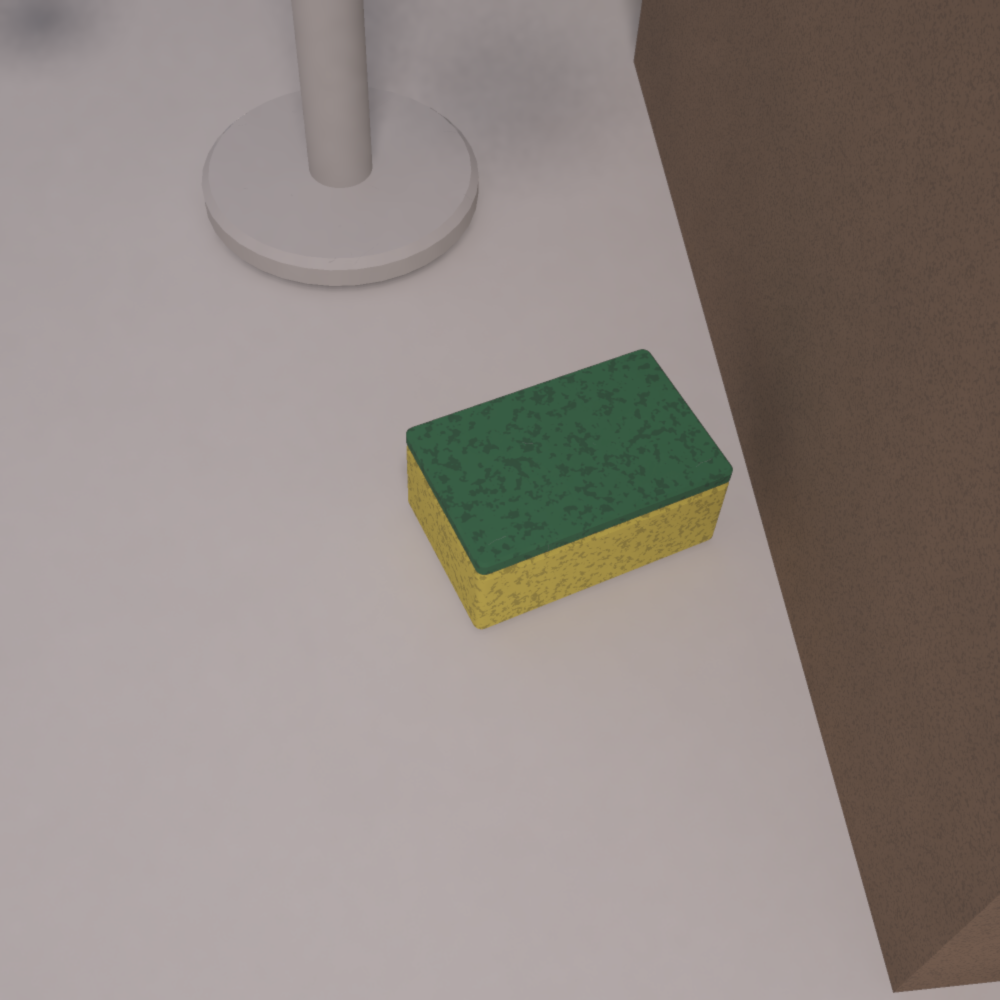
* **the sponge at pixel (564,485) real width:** 6.5 centimetres.
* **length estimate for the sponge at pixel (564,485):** 9.3 centimetres.
